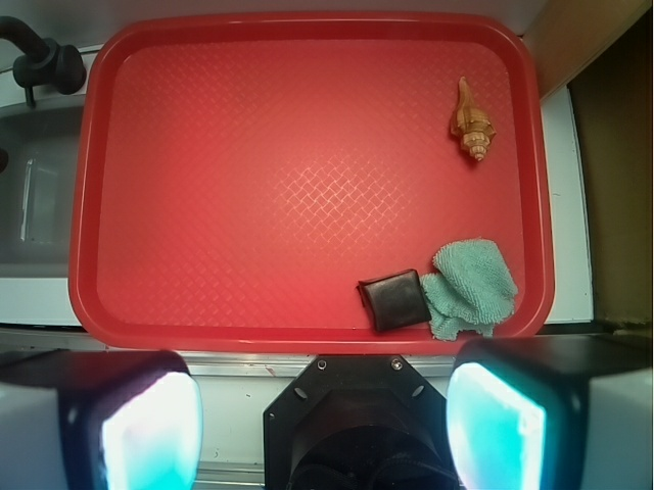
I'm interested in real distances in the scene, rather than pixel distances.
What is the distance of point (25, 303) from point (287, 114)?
314 mm

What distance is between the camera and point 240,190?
300 mm

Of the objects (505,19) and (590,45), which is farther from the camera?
(505,19)

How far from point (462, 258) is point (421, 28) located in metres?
0.22

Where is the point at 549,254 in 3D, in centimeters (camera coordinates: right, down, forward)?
(20.0, 0.4, 27.2)

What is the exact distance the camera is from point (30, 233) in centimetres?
31.5

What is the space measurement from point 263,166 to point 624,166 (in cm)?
30.1

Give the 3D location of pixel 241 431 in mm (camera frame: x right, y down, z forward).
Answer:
(-59, 156, 284)

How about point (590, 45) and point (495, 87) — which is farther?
point (495, 87)

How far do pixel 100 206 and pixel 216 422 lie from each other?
0.723 feet

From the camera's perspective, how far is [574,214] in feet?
0.95

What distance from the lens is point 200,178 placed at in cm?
30.3

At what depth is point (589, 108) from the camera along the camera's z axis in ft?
0.92

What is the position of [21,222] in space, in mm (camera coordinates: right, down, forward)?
(-290, -28, 316)

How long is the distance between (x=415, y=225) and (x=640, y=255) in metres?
0.17

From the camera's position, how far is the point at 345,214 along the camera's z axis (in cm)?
29.6

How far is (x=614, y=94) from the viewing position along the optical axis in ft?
0.82

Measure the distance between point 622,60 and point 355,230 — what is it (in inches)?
10.20

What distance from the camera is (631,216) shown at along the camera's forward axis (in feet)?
0.80

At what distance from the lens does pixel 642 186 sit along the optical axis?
23.0 cm
